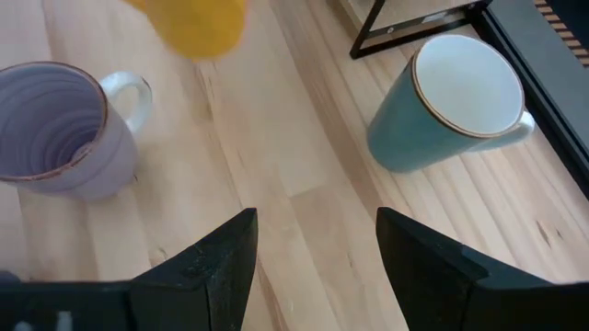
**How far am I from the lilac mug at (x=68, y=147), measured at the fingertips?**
10.5 in

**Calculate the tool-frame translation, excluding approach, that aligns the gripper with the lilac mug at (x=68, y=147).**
8.4 in left; 0.8 in down

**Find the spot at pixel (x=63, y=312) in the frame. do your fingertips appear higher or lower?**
higher

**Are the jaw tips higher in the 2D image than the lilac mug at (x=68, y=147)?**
no

